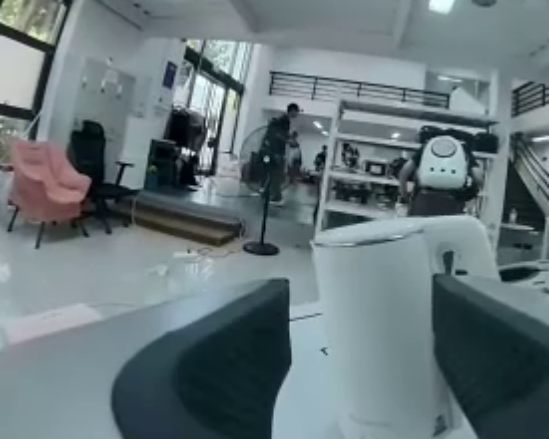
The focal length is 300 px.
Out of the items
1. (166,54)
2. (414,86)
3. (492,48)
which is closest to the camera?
(492,48)

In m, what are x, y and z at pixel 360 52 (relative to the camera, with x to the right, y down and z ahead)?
(1.004, -2.069, 3.254)

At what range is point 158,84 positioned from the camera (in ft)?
14.95

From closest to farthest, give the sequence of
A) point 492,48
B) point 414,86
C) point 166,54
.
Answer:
point 492,48 < point 414,86 < point 166,54

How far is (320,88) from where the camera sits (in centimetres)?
429.2

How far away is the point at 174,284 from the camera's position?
2464 mm

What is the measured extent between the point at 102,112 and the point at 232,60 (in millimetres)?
2126

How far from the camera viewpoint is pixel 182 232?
3.64m

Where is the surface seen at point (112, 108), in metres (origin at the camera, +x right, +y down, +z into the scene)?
(-2.129, -1.287, 3.663)

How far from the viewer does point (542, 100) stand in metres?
3.43

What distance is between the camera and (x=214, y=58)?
4.43m

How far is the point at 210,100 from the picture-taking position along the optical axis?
15.412 feet

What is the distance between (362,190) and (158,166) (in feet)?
10.45

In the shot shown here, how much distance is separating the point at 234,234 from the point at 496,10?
3850 millimetres

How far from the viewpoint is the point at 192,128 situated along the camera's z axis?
4.80m

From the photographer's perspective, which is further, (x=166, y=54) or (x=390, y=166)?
(x=166, y=54)

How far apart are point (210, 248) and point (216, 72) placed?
2799 mm

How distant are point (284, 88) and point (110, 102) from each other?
2.48 meters

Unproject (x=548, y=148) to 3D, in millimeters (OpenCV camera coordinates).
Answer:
(5021, -1062, 4009)

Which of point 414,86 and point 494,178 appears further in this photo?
point 414,86

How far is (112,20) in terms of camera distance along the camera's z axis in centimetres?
356.3

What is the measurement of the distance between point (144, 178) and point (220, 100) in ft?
5.51

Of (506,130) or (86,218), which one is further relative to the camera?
(86,218)
